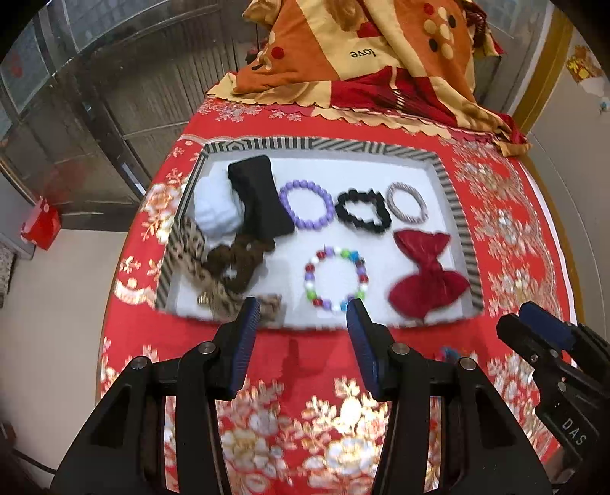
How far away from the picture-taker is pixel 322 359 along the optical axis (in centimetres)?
20.4

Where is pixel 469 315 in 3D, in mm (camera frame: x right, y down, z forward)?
(175, 69, 194)

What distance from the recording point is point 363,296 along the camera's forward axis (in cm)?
22.3

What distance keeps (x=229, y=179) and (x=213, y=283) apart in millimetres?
123

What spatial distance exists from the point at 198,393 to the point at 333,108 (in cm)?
45.0

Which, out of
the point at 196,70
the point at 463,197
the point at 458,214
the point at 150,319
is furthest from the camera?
the point at 196,70

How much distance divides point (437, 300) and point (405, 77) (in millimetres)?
465

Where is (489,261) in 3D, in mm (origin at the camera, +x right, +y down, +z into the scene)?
(259, 17, 248)

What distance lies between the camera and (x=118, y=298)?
0.705 ft

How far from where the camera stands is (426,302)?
0.667 ft

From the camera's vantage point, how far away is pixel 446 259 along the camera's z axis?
24.5 cm

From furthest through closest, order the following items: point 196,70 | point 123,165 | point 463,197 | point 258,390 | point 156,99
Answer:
point 123,165, point 156,99, point 196,70, point 463,197, point 258,390

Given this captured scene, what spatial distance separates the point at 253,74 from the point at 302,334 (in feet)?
1.658

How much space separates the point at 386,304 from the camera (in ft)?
0.737

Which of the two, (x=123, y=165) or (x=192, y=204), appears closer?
(x=192, y=204)

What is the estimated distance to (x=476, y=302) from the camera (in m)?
0.194

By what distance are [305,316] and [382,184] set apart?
0.198 meters

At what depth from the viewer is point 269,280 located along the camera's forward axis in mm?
237

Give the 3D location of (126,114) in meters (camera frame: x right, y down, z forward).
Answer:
(-0.725, -0.559, 0.647)

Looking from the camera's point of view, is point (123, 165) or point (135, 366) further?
point (123, 165)

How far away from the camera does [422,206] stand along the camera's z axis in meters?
0.273

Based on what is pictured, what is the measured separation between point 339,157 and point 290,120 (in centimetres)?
13.0

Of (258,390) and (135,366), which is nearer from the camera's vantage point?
(135,366)
